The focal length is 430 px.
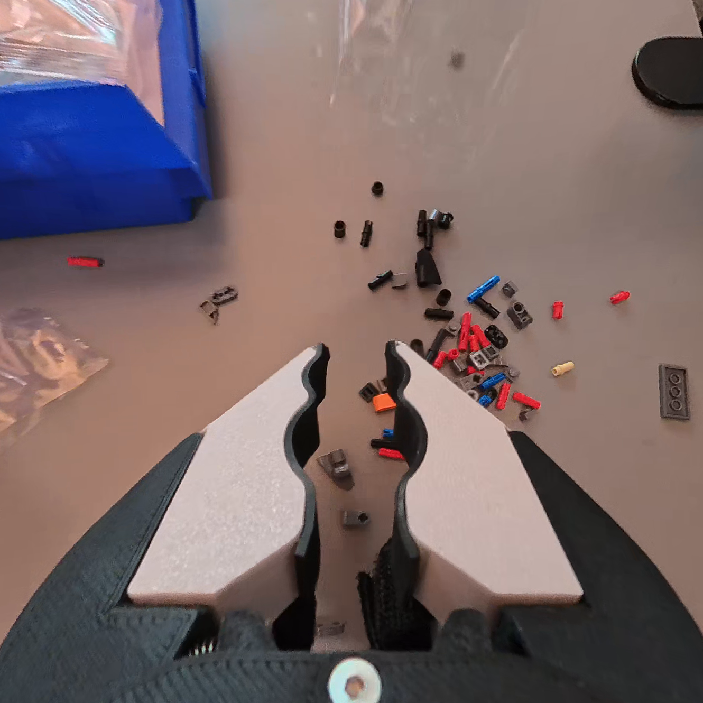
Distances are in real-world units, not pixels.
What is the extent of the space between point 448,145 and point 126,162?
0.198 m

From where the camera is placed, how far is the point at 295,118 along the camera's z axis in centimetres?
29.9

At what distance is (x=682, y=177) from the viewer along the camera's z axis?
0.990ft

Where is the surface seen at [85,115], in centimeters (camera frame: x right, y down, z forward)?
(-10.4, -9.1, 18.1)

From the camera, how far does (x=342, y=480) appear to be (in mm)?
224

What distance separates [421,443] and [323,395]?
4.9 cm

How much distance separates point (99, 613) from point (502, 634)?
5.8cm

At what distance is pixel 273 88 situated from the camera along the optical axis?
0.305 metres

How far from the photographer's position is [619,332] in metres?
0.262

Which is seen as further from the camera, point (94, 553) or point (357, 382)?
point (357, 382)

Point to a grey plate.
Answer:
[673, 390]

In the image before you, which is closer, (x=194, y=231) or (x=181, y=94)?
(x=181, y=94)

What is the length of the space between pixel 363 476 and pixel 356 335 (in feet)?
0.267

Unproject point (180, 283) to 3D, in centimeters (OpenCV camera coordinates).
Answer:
(-9.9, -3.7, 25.7)

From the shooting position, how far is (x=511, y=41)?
33.1cm

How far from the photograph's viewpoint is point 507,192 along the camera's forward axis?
290 mm

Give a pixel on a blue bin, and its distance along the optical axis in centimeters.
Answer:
(15, 159), 19.8 centimeters

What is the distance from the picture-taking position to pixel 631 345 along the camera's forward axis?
26.0cm
